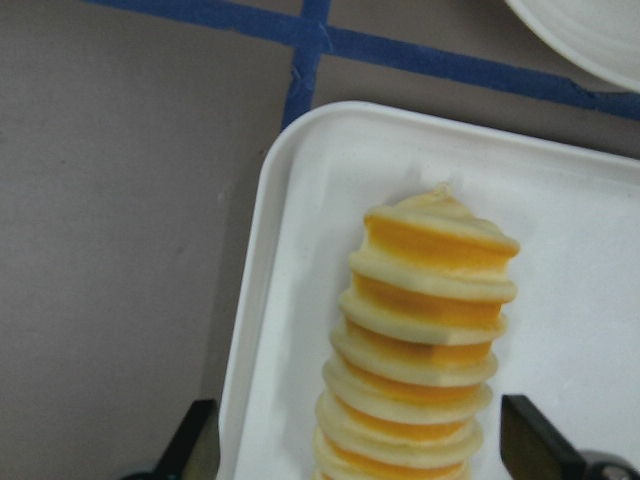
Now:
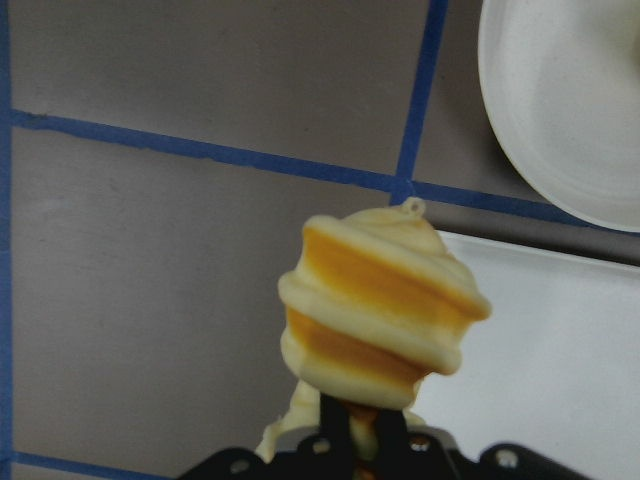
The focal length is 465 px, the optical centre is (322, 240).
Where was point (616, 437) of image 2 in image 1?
[622, 424]
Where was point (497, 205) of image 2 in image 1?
[460, 71]
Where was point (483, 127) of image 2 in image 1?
out of view
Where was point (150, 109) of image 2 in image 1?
out of view
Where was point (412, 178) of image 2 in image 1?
[328, 22]
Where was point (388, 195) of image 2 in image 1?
[290, 50]
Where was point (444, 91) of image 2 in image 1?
out of view
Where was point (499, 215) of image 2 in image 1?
[463, 88]
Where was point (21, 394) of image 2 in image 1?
out of view
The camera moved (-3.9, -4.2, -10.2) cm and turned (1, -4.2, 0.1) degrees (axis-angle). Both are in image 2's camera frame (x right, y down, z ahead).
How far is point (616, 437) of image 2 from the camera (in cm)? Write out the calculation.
In image 1: (622, 424)
Lens distortion: small
Corrected for the turn = (622, 424) rotated by (-1, 4.2, -0.1) degrees = (676, 443)
Shift in x = 676 - 616 = 60 px
Pixels from centre = 676 - 322 = 354 px
Depth = (focal length * move right - pixels from centre * move ahead) / shift = (465 * (-3.9) - 354 * (-10.2)) / 60 = (-1813.5 - (-3610.8)) / 60 = 1797.3 / 60 = 30.0 cm
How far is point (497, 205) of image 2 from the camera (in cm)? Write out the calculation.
In image 1: (460, 71)
Lens distortion: small
Corrected for the turn = (460, 71) rotated by (-1, 4.2, -0.1) degrees = (497, 76)
Shift in y = 76 - 205 = -129 px
Pixels from centre = 76 - 240 = -164 px
Depth = (focal length * move down - pixels from centre * move ahead) / shift = (465 * (-4.2) - (-164) * (-10.2)) / (-129) = (-1953 - 1672.8) / (-129) = -3625.8 / (-129) = 28.1 cm
